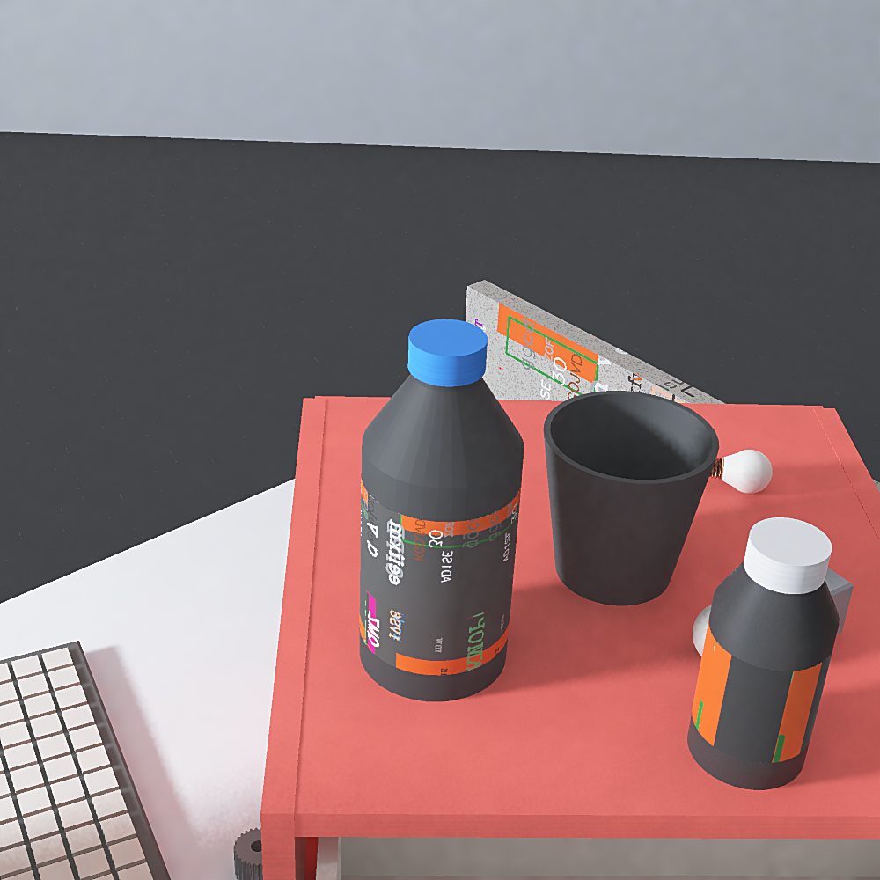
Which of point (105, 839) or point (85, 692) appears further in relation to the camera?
point (85, 692)

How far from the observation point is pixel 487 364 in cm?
116.3

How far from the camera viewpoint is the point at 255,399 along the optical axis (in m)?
2.583

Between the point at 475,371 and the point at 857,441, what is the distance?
2.161 meters

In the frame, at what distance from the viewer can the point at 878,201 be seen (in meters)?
3.552

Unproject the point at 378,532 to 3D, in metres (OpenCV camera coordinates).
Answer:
(-0.024, 0.037, 0.547)

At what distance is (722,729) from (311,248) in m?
2.716

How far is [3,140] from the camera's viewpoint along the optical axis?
3.666m

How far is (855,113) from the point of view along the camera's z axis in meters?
3.715

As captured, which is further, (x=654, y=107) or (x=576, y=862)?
(x=654, y=107)

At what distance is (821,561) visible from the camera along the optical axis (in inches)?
19.68

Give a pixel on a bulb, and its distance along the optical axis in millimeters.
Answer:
(744, 471), 710 millimeters

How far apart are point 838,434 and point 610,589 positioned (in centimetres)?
21.7

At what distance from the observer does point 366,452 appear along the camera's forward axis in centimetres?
54.0

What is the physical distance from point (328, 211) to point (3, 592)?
1.545m

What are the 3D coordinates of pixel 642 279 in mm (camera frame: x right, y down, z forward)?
(455, -360, 3097)

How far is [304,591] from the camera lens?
25.14 inches

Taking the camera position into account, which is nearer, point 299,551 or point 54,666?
point 299,551
